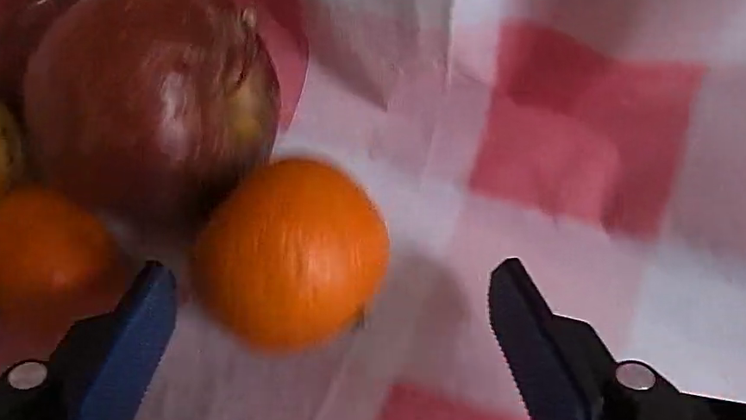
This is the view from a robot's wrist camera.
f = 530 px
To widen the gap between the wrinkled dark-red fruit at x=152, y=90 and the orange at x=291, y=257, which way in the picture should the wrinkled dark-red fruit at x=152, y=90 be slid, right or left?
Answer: left
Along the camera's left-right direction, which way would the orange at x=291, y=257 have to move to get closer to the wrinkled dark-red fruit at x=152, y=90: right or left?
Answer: left
